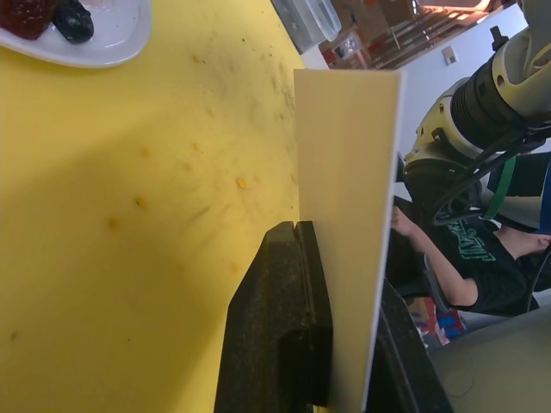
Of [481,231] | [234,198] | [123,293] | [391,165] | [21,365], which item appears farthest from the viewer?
[481,231]

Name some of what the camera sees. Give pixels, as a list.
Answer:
- dark shirt [457,259]

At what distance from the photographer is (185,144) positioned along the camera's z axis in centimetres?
16.2

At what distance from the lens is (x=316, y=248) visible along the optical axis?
71mm

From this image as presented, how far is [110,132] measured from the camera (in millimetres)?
127

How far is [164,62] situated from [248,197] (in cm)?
8.3

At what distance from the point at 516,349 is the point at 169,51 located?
0.258 metres

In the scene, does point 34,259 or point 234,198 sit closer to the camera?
point 34,259

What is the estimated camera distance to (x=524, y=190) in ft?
0.885

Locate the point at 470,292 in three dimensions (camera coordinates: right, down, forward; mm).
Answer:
(546, 243, 943)

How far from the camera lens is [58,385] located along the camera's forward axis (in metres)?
0.084

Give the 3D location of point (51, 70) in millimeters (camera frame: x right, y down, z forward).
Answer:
(-79, -48, 117)

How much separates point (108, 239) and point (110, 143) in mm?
38

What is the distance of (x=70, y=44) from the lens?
0.113 m

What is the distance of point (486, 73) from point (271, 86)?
159mm

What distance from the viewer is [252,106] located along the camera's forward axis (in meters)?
0.243

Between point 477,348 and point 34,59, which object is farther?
point 477,348

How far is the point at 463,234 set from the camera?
3.114 ft
